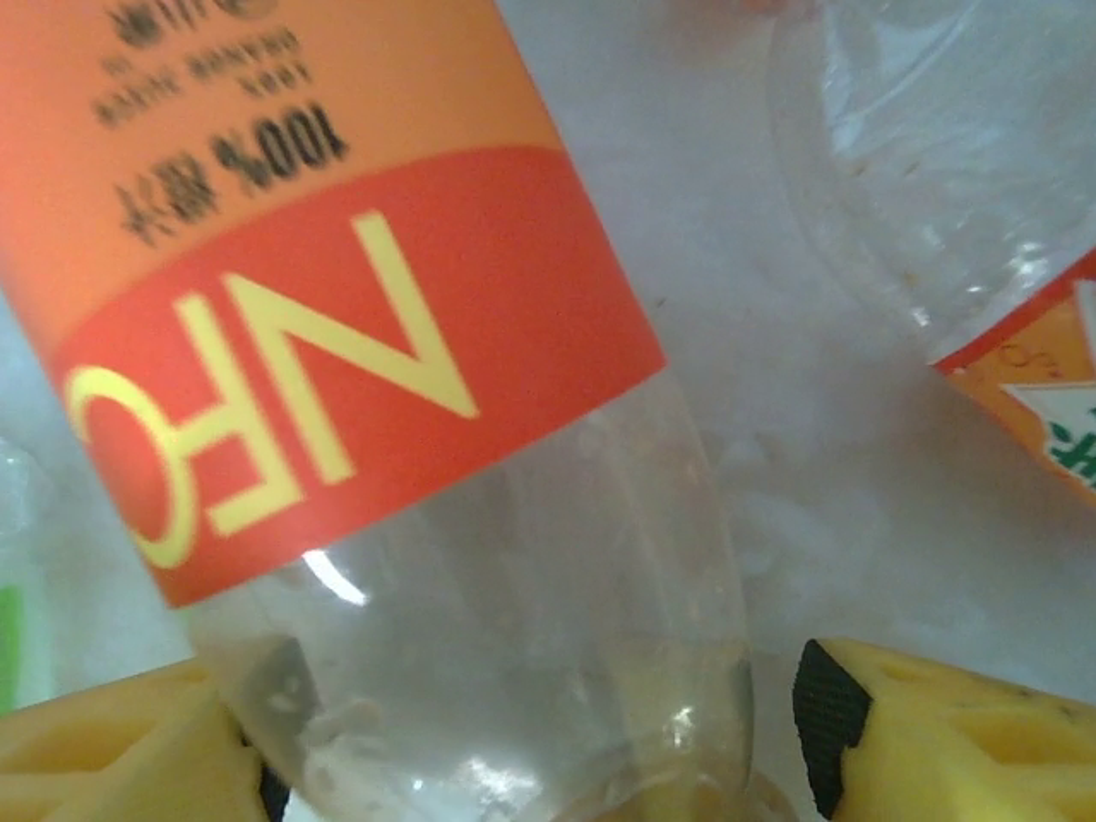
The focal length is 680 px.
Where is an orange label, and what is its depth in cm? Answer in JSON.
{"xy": [314, 278], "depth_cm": 4.8}
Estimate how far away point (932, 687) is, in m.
0.07
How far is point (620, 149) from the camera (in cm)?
10.5
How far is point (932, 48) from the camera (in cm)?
10.1
